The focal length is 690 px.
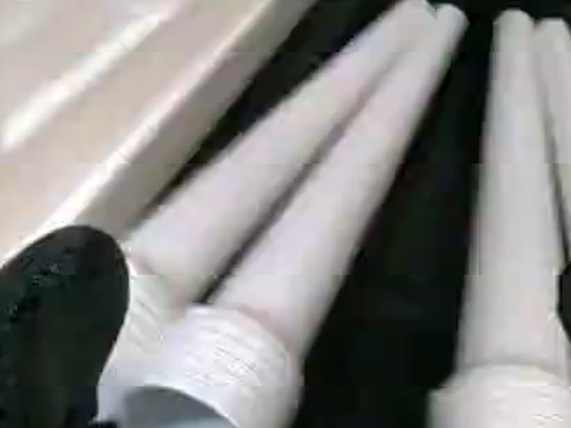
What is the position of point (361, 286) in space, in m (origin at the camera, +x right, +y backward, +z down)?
(0.030, -0.274, 0.029)

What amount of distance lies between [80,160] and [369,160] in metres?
0.120

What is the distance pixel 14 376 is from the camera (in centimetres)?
6.7

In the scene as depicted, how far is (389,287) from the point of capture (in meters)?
0.273

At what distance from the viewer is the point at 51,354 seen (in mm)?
75

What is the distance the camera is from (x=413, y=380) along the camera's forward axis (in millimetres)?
236

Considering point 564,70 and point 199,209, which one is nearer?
point 199,209

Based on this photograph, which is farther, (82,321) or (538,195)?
(538,195)

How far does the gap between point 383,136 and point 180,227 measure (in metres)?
0.108

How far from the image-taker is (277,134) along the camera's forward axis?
0.297 metres

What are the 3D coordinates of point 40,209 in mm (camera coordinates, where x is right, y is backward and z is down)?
(-93, -264, -2)

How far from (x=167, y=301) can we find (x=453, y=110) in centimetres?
22.6

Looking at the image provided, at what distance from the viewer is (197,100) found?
0.344 metres

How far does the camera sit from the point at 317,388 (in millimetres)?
235

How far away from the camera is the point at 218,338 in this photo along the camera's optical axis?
7.80 inches

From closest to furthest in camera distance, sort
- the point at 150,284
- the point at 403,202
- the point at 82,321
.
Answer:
the point at 82,321
the point at 150,284
the point at 403,202

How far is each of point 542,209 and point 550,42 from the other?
18.3 cm
